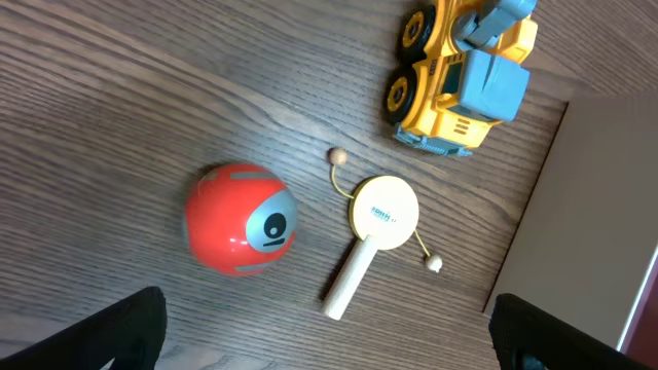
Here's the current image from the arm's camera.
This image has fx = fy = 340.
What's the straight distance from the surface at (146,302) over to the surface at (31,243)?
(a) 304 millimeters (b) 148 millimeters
b
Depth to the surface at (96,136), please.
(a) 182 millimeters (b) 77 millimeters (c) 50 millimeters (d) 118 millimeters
a
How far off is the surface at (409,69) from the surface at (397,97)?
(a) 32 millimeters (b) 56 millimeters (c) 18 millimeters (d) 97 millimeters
c
